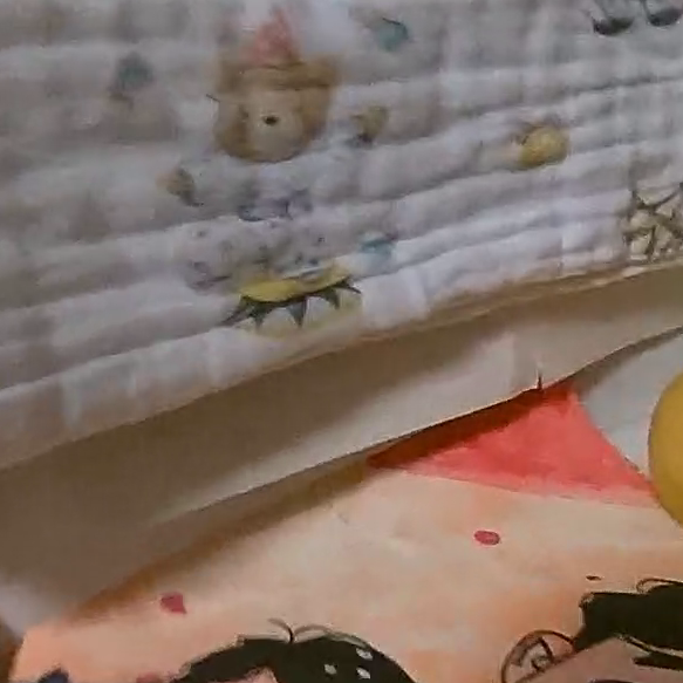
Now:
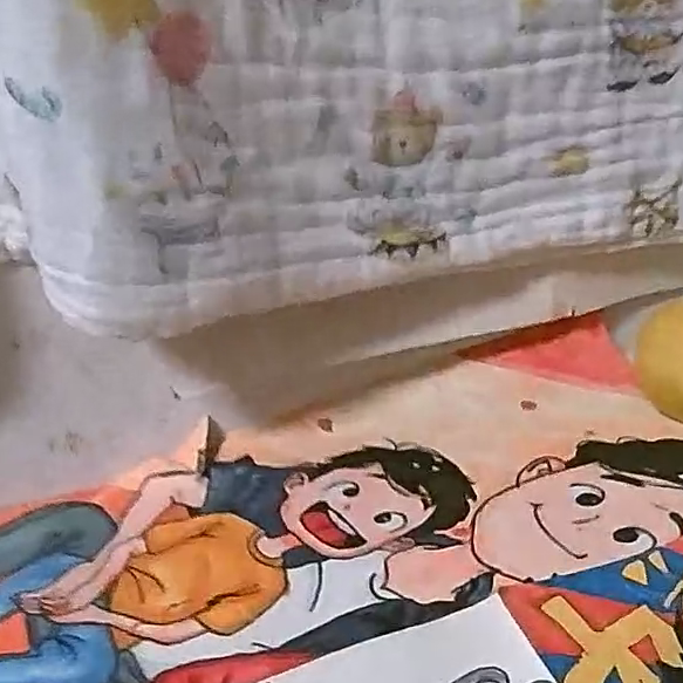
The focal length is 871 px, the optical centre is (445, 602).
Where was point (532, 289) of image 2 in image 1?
[482, 354]
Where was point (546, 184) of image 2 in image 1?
[505, 183]
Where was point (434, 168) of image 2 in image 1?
[326, 161]
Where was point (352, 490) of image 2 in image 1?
out of view
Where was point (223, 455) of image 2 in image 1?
[20, 672]
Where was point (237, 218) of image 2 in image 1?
out of view
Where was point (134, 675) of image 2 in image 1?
out of view
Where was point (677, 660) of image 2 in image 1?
out of view
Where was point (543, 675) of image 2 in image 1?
out of view
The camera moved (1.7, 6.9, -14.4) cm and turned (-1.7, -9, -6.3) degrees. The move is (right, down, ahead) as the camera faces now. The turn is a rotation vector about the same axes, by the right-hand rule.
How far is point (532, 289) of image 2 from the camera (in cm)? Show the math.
In image 1: (482, 354)
Lens distortion: too large to triangulate
Estimated depth ~ 38.3 cm
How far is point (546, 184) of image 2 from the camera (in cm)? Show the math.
In image 1: (505, 183)
Lens distortion: too large to triangulate
Estimated depth ~ 34.4 cm
